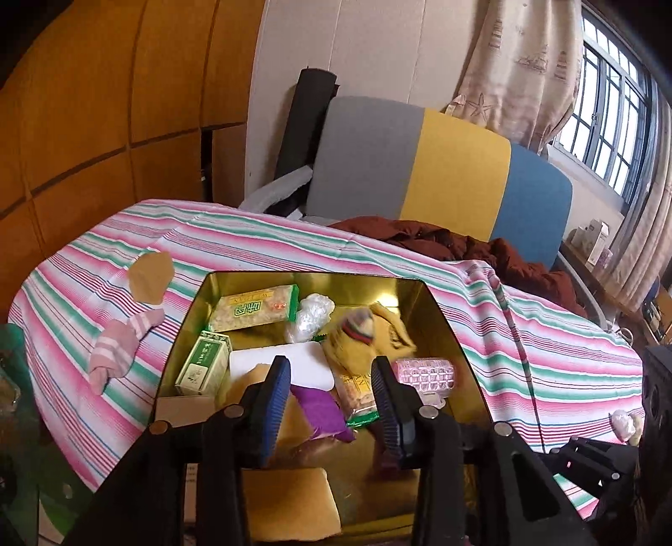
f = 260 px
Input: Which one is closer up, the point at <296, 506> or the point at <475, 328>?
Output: the point at <296, 506>
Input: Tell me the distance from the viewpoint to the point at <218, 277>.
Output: Looks like 0.289 meters.
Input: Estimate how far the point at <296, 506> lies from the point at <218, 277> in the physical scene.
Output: Best guess: 0.253 meters.
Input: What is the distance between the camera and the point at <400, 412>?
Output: Roughly 0.077 meters.
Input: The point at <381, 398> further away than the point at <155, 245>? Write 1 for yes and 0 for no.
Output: 0
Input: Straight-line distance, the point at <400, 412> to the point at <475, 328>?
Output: I get 0.332 meters.
